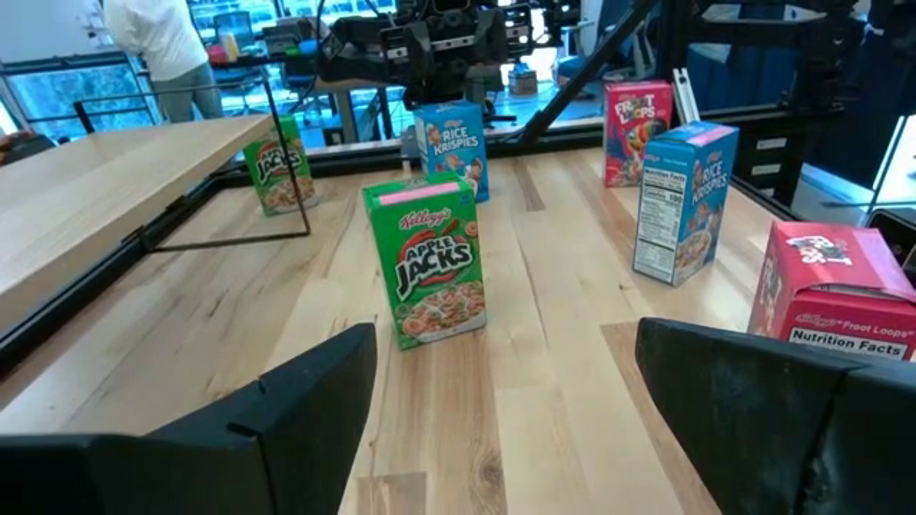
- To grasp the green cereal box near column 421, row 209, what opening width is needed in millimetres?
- Looks like 71 mm.
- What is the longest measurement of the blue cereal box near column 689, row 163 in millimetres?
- Estimated 135 mm.
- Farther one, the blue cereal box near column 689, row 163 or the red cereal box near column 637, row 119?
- The farther one is the red cereal box.
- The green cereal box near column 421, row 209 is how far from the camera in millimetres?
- 312 mm, roughly.
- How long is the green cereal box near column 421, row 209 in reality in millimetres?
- around 126 mm
